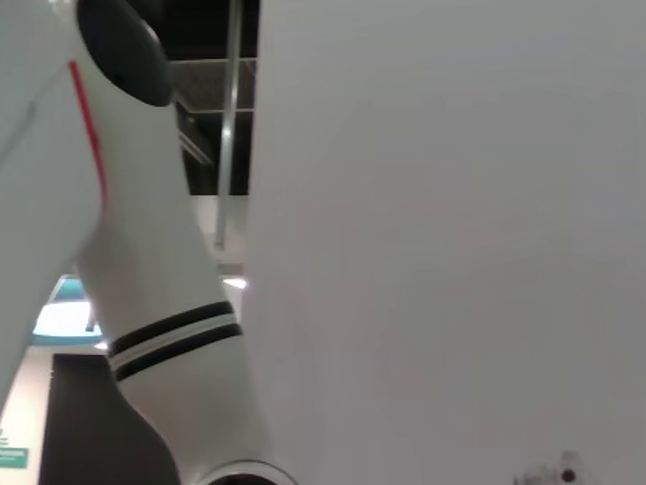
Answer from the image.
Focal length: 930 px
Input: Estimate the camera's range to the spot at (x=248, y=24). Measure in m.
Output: Somewhere near 3.442 m.
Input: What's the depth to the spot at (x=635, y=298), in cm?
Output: Around 70.3 cm.
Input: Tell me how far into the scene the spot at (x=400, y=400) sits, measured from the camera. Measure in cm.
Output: Looks like 72.5 cm.
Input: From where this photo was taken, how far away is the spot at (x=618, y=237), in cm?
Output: The camera is 71.6 cm from the spot at (x=618, y=237).
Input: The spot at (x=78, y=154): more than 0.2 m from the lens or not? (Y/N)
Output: Y
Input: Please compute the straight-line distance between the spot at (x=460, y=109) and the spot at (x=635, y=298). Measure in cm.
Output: My estimate is 20.7 cm.
